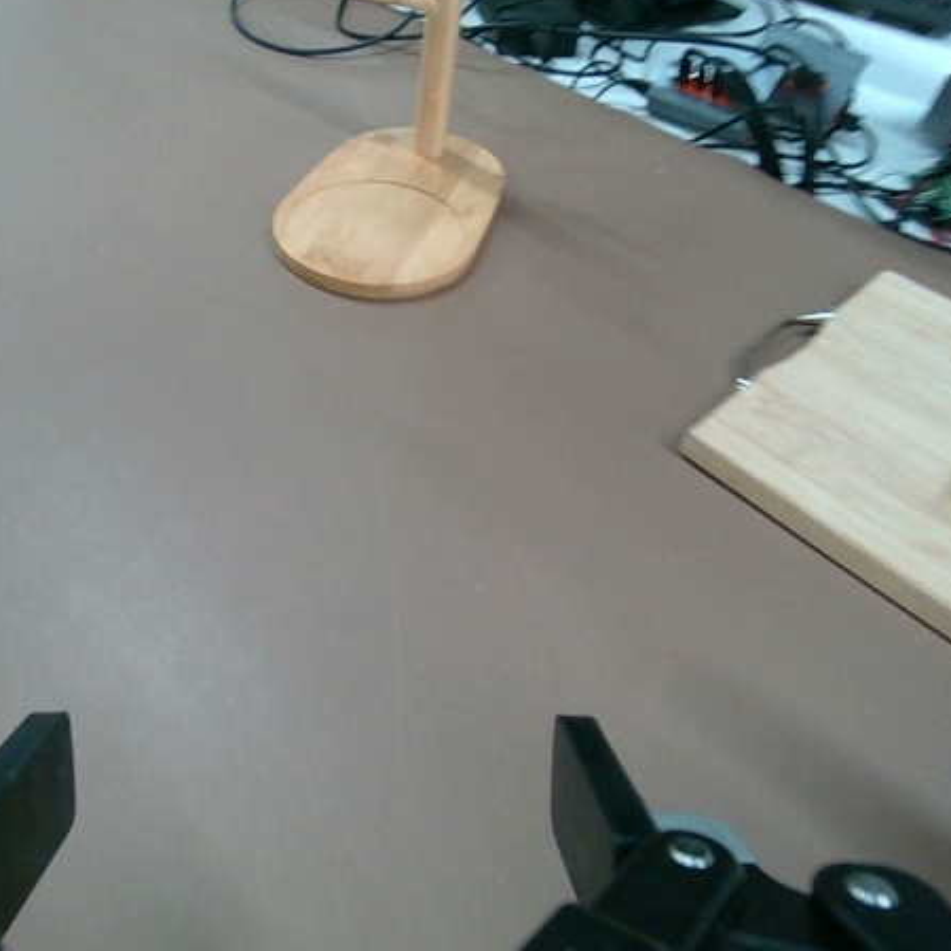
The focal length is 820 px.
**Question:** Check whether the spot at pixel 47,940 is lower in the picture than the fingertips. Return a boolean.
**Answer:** True.

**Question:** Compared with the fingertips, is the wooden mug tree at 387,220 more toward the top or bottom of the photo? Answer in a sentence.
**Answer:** The wooden mug tree at 387,220 is nearer the top of the photo than the fingertips.

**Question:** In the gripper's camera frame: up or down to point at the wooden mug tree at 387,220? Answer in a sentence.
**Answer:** Nudge it up.

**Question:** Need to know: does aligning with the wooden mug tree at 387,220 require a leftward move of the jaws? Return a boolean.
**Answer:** false

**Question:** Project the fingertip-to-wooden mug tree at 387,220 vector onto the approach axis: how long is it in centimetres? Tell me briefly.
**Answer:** 40.9 cm more.

